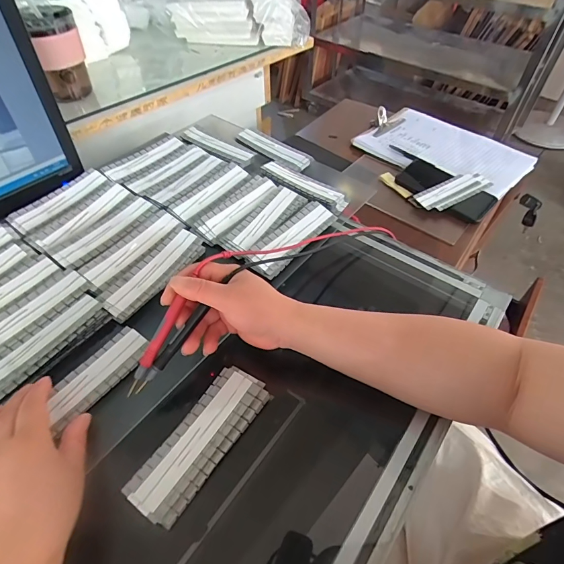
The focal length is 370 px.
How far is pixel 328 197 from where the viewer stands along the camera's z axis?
521 mm

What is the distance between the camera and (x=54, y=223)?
0.47 metres

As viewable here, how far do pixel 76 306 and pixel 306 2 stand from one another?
2.24 m

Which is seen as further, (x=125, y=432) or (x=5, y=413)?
(x=125, y=432)

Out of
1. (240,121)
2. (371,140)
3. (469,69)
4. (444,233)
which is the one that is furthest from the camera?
(469,69)

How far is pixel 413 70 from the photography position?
6.667 ft

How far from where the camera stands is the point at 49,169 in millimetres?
508

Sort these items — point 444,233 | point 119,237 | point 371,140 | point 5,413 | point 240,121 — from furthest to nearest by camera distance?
point 240,121 > point 371,140 > point 444,233 > point 119,237 > point 5,413

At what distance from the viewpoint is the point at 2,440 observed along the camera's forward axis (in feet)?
0.86

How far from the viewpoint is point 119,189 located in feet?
1.70

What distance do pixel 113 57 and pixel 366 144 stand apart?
1.763ft

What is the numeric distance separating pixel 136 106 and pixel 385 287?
49.9 centimetres

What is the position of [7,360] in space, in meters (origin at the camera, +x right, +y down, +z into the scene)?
(-0.258, 0.074, 0.352)

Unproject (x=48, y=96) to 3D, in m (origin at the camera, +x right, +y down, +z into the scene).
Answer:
(-0.286, -0.227, 0.459)

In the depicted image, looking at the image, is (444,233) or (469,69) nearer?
(444,233)

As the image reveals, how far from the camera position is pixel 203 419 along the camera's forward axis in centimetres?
32.7

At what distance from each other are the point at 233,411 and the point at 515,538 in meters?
0.33

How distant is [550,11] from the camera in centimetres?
147.8

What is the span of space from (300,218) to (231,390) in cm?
24.3

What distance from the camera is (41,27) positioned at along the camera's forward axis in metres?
0.53

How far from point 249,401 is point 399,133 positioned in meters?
0.74

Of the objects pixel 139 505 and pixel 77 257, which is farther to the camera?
pixel 77 257

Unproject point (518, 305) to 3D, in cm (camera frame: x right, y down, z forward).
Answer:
(66.0, 6.5, 104.8)
